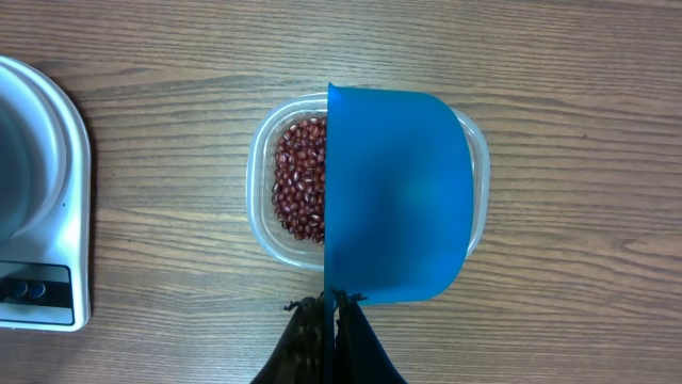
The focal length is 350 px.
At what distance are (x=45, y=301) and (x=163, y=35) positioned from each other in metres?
0.24

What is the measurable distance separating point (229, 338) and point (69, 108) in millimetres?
233

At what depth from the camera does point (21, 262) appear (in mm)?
280

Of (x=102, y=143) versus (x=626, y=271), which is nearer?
(x=102, y=143)

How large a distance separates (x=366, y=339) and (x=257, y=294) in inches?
10.22

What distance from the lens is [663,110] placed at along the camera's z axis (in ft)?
0.99

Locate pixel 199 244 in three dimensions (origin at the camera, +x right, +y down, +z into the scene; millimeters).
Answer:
(-122, 48, 303)

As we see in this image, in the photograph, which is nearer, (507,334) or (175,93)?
(175,93)

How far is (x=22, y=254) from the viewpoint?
0.28 meters

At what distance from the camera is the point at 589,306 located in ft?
1.04

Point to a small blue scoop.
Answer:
(400, 197)

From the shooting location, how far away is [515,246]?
12.20 inches

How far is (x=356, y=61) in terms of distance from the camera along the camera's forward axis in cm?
29.2

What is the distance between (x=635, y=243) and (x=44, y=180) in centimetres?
49.7

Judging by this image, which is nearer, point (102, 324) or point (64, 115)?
point (64, 115)

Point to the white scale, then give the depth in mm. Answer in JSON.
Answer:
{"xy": [64, 214], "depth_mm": 276}

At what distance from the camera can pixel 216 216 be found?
0.30 metres

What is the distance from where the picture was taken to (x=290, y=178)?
0.25 metres

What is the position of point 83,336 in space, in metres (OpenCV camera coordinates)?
(-0.229, 0.131, 0.308)
